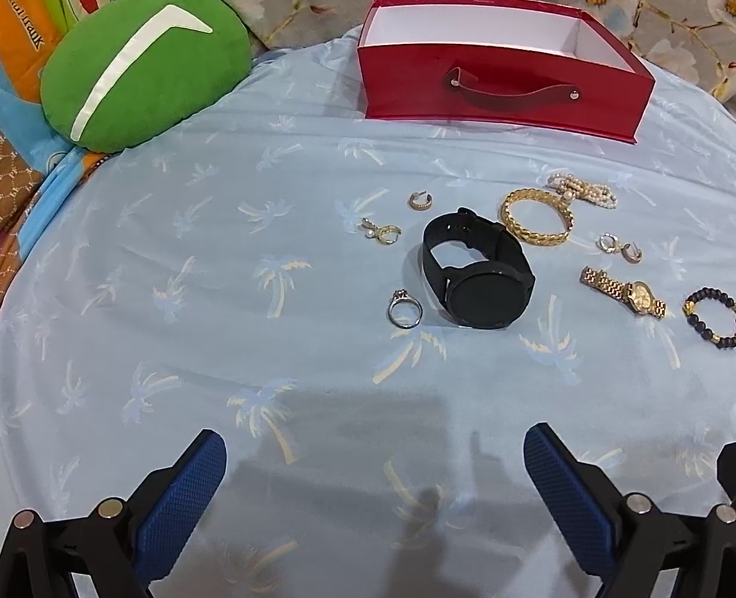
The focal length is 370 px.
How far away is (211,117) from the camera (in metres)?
0.440

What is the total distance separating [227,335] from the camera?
0.222m

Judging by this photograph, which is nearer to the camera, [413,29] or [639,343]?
[639,343]

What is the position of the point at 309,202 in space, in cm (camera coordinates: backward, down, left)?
(-29.0, -7.9, 4.8)

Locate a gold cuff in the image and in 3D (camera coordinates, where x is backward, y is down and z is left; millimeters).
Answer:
(538, 216), at (-256, -65, -131)

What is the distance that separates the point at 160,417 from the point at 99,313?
0.130 metres

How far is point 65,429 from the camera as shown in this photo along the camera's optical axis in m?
0.187

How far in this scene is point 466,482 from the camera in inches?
6.14

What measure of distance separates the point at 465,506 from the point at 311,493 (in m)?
0.076

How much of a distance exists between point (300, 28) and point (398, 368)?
2.018 feet

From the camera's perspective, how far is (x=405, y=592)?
12.7cm

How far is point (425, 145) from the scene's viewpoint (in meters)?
0.323

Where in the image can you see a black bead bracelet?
(716, 317)

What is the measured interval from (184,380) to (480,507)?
0.185m

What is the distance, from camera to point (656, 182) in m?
0.279

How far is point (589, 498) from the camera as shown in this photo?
0.064 meters

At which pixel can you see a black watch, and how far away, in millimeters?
(482, 272), 177 millimeters

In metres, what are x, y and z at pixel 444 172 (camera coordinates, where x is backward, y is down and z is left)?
(-0.296, -0.109, -0.065)

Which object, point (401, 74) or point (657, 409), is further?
point (401, 74)

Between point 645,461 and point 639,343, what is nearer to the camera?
point 645,461

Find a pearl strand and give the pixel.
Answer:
(582,189)

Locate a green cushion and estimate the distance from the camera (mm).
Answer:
[141, 65], 380 mm

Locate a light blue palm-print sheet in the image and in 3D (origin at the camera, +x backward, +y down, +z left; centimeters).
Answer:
(253, 352), at (-21.2, 3.2, 6.9)
